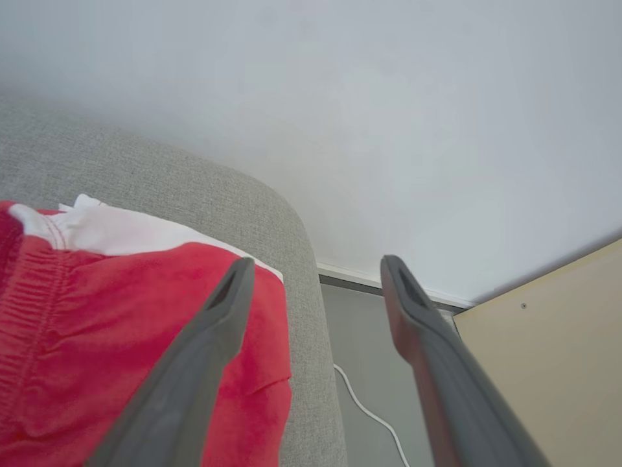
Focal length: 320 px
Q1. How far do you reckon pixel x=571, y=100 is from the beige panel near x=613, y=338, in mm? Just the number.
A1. 476

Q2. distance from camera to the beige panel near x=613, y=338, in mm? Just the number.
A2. 552

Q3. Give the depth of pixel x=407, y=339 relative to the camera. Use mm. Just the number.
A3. 81

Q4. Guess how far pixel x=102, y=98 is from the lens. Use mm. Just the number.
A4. 347

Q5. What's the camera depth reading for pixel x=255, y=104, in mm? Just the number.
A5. 366

